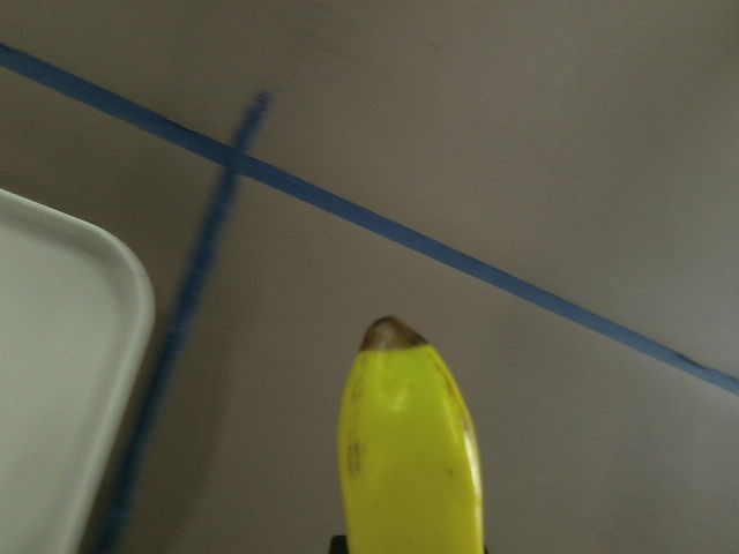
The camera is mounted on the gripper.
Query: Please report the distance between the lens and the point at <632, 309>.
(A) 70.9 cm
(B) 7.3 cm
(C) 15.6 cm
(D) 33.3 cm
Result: (D) 33.3 cm
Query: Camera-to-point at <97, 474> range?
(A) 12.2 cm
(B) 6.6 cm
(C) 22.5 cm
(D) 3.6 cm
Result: (C) 22.5 cm
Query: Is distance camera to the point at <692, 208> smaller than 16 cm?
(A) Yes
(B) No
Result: (B) No
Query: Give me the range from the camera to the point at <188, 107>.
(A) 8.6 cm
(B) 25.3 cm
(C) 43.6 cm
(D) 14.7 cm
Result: (B) 25.3 cm
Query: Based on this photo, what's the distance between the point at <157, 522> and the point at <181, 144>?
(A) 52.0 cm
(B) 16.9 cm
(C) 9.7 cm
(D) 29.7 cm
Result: (B) 16.9 cm
